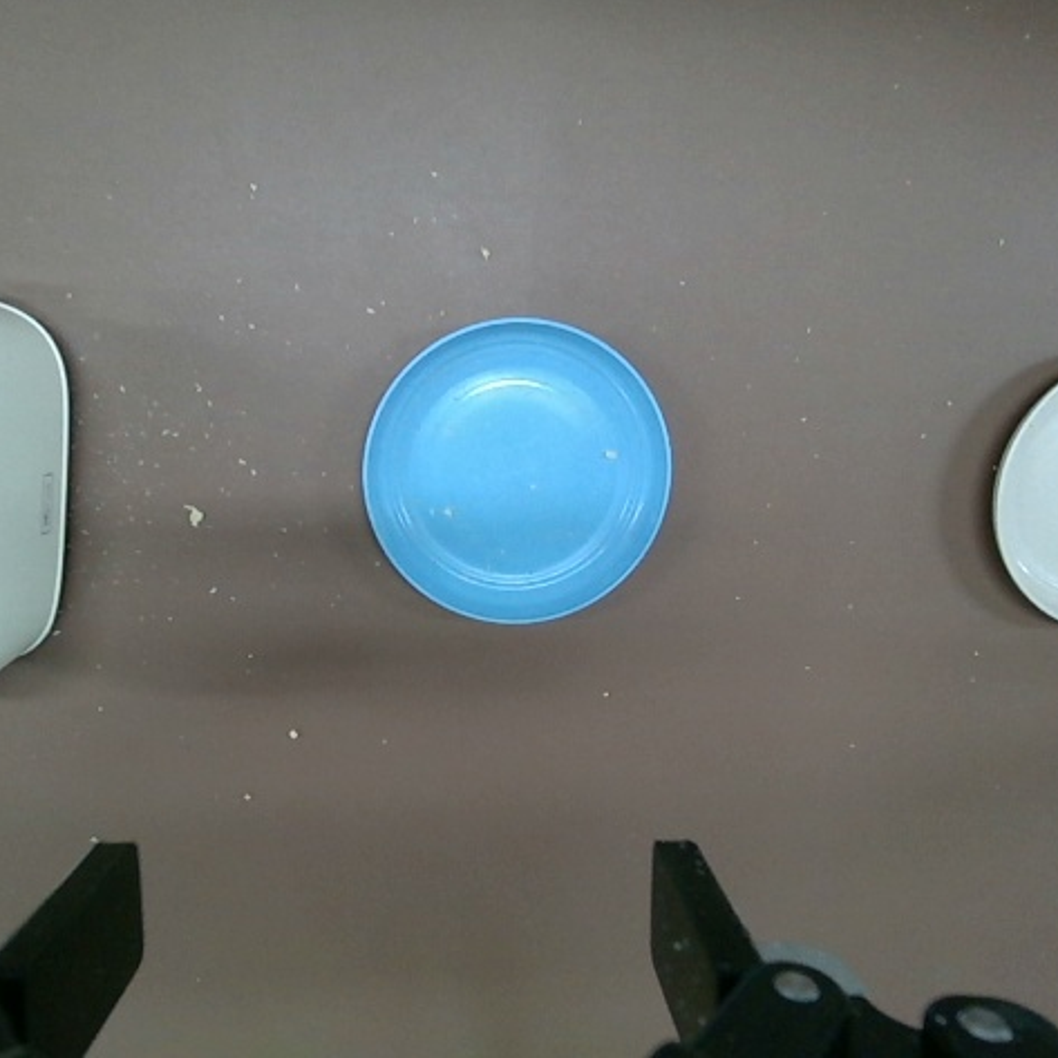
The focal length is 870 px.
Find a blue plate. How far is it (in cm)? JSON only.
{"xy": [520, 444], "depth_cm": 57.0}
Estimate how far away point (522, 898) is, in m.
0.646
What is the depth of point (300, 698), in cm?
60.4
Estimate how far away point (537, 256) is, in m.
0.553
